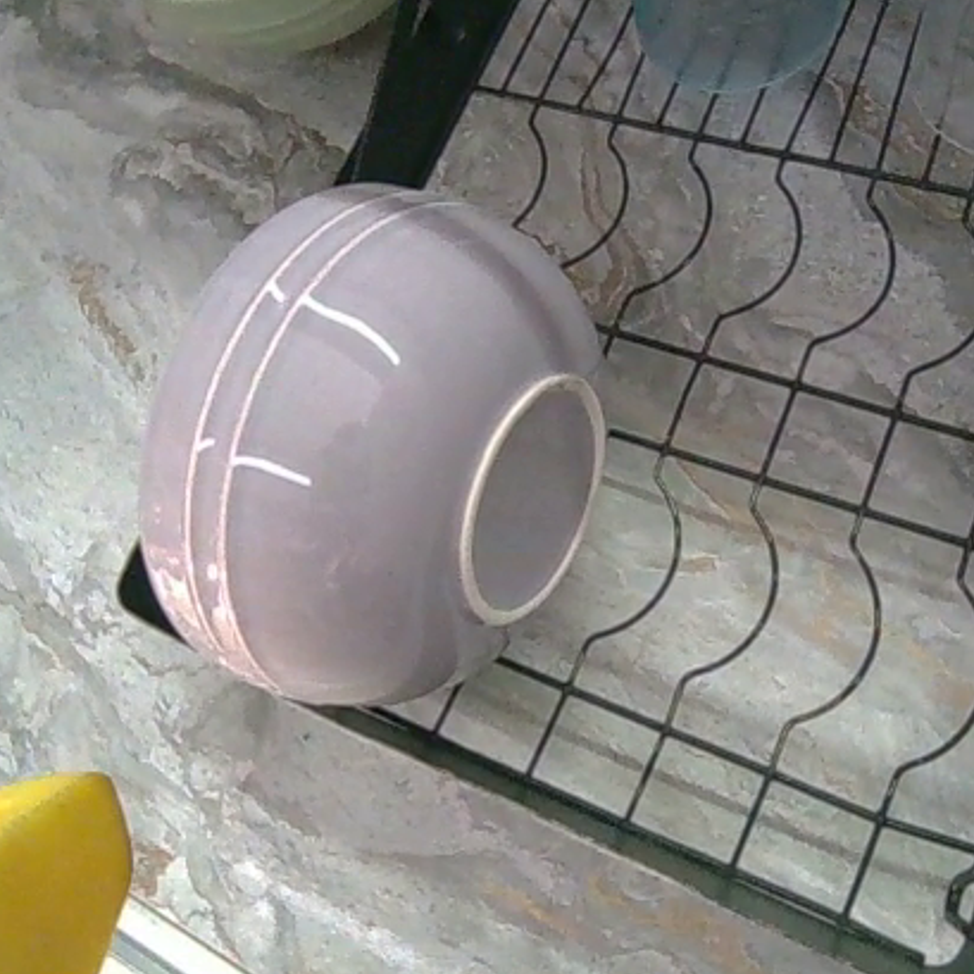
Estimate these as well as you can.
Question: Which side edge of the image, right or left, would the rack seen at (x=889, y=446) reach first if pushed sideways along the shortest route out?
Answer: right

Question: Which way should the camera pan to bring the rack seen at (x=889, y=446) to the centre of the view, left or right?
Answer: right

